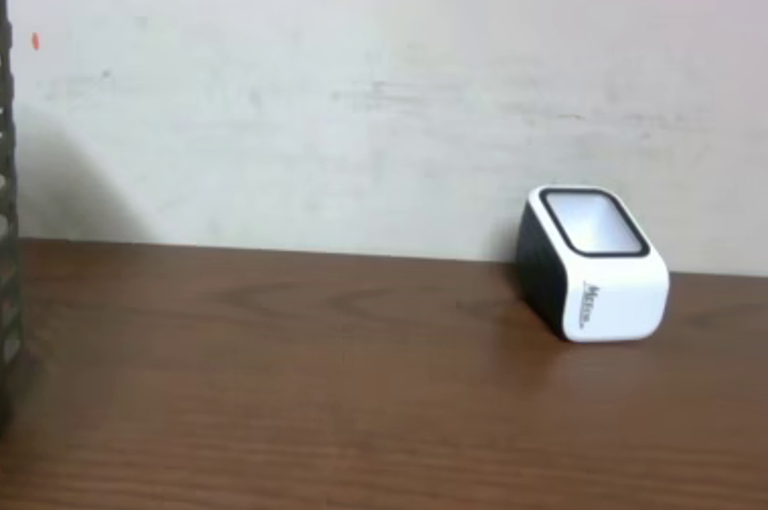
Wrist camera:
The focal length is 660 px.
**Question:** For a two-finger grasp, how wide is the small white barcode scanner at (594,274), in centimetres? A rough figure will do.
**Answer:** 11 cm

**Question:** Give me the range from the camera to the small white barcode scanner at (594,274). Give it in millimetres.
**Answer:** 477 mm

